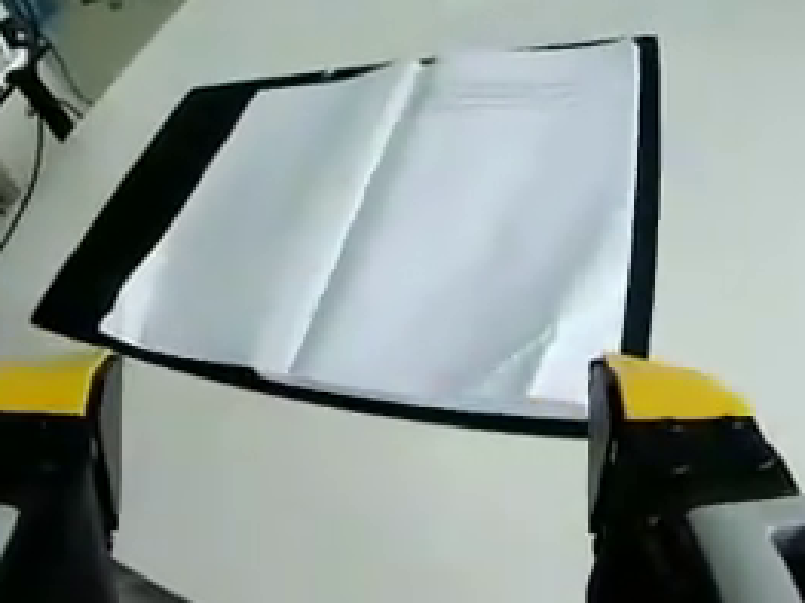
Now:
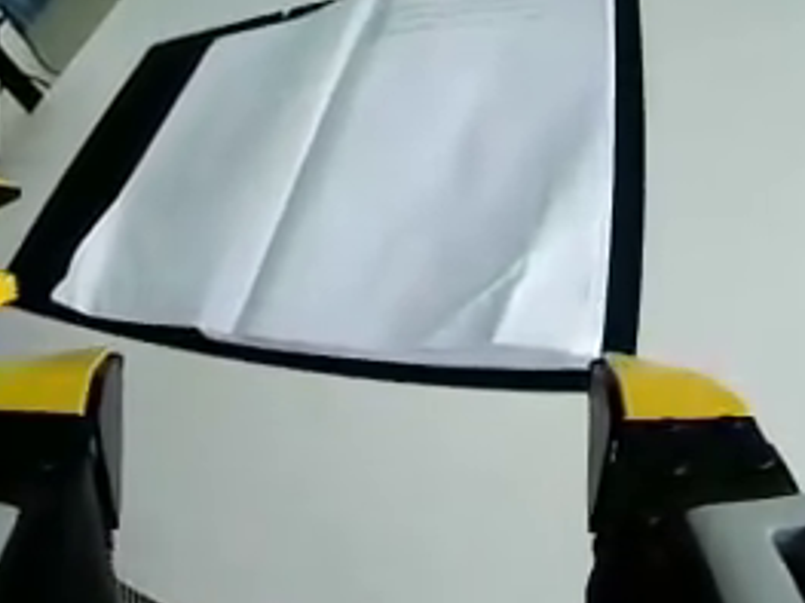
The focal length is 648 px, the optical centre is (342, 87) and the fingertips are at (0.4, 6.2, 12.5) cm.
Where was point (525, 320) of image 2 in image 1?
[554, 377]
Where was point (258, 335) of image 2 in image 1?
[311, 378]
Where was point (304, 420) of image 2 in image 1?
[350, 454]
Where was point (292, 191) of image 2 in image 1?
[341, 250]
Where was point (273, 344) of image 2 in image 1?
[326, 387]
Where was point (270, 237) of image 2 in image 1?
[322, 291]
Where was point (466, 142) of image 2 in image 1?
[505, 217]
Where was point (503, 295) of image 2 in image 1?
[535, 355]
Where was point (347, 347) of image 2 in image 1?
[394, 393]
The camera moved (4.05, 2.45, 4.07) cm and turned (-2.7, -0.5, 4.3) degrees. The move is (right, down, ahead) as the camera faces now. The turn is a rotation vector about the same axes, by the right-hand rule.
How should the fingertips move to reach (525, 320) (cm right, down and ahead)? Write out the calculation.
In image 1: (554, 377)
Lens distortion: too large to triangulate
Depth ~ 25.1 cm
Right of the camera ~ 7.6 cm
Down from the camera ~ 9.8 cm
From the fingertips = (right, down, depth) - fingertips = (7.6, 9.8, 25.1) - (0.4, 6.2, 12.5) = (7.2, 3.6, 12.6) cm
If I closed now, would that point be between the fingertips? no
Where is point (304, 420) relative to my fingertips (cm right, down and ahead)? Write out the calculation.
In image 1: (350, 454)
Lens distortion: too large to triangulate
Depth ~ 27.5 cm
Right of the camera ~ -1.8 cm
Down from the camera ~ 15.7 cm
From the fingertips = (right, down, depth) - fingertips = (-1.8, 15.7, 27.5) - (0.4, 6.2, 12.5) = (-2.2, 9.5, 15.0) cm
If I closed now, would that point be between the fingertips? no
